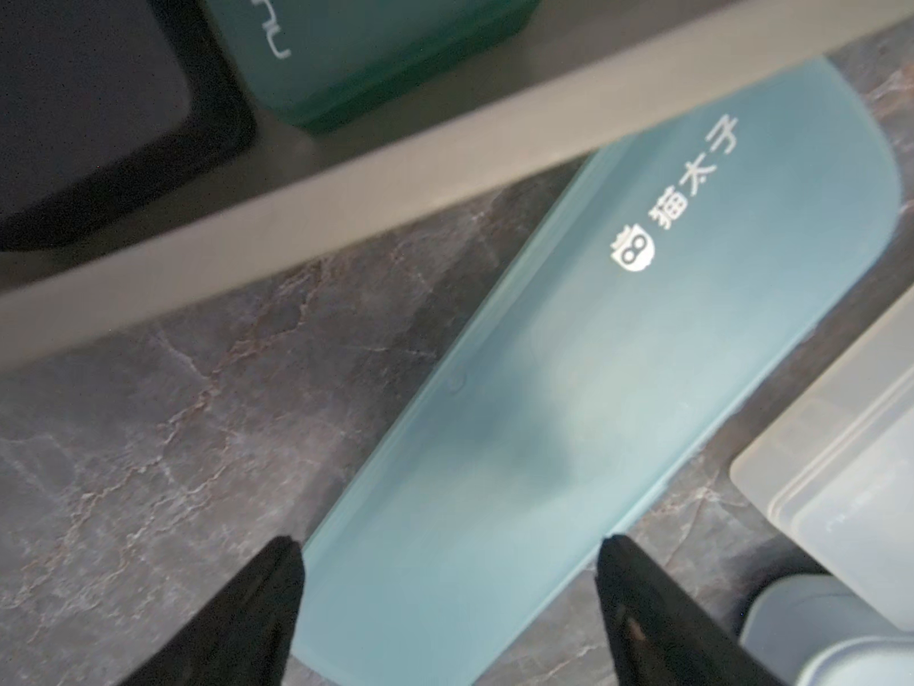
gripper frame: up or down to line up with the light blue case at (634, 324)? up
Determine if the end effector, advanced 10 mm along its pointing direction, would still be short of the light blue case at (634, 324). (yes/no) yes
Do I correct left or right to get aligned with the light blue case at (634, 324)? right
